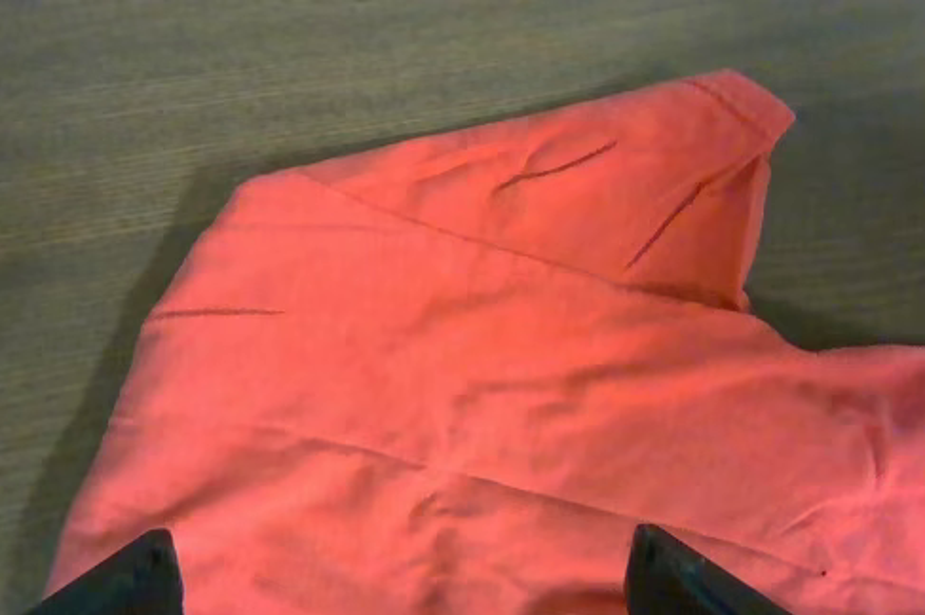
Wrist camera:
Tell me the gap between the fingertips and the red fabric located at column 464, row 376. Tell me briefly.
Distance is 164 millimetres.
